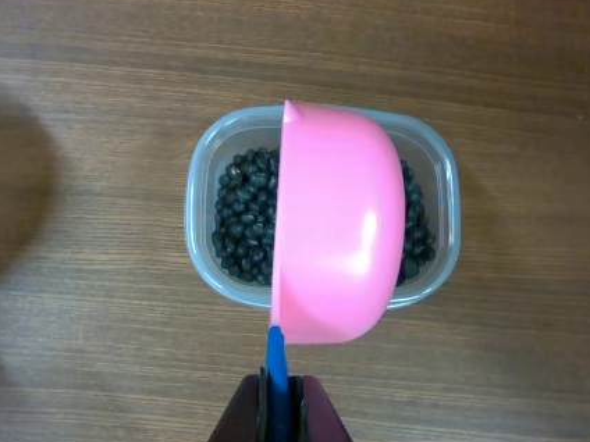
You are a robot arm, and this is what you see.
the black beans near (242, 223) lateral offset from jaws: left 1.0 in
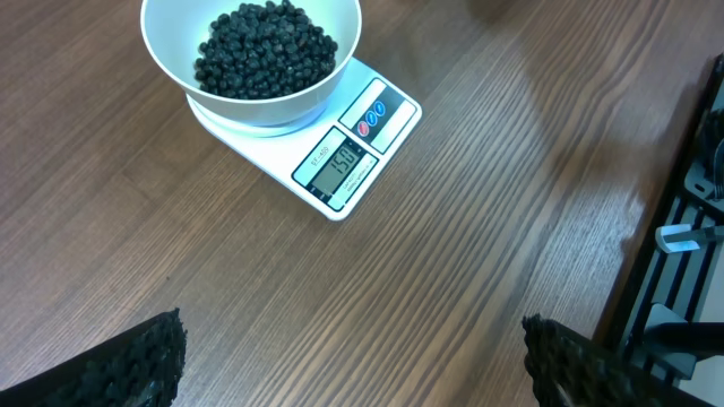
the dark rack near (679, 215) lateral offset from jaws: right 12.7 in
